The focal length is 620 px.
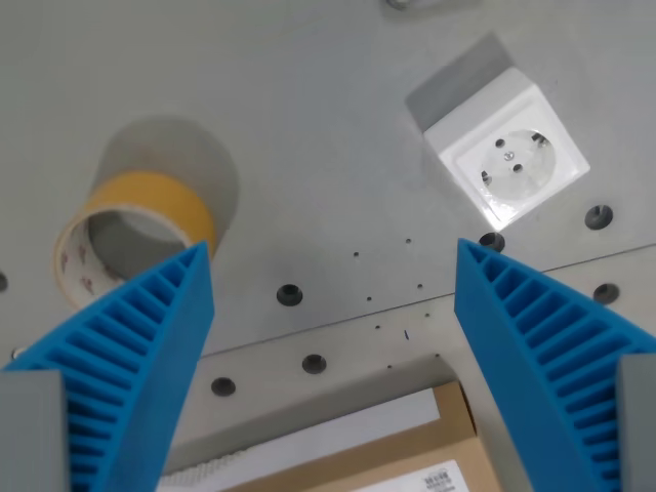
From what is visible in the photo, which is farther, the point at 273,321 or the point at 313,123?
the point at 273,321

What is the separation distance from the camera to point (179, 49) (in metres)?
0.353

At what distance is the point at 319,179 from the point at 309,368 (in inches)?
5.84

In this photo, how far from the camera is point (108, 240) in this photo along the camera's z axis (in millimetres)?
405

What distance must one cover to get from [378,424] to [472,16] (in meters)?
0.280

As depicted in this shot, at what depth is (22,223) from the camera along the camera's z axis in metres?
0.399

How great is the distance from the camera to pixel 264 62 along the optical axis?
35.8cm

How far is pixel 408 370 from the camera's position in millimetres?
460

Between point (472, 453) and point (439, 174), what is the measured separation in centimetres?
18.6

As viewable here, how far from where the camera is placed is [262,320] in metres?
0.438

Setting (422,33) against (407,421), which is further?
(407,421)

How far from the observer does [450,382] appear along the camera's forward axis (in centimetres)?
46.0

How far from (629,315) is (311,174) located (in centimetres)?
25.2

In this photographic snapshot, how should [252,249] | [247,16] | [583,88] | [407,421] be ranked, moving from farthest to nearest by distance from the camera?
1. [407,421]
2. [252,249]
3. [583,88]
4. [247,16]

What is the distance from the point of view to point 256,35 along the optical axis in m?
0.351

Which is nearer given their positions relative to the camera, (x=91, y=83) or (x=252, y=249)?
(x=91, y=83)

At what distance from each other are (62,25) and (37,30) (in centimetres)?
1.4

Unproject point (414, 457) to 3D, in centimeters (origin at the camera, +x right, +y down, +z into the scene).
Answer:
(5.6, 13.7, 41.6)

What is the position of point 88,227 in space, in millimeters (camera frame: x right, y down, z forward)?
(-156, -16, 401)

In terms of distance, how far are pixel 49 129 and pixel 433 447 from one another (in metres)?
0.315

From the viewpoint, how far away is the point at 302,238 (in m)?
0.409

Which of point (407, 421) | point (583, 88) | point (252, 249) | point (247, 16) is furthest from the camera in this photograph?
point (407, 421)

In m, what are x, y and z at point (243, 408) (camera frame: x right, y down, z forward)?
(-0.067, 0.119, 0.473)
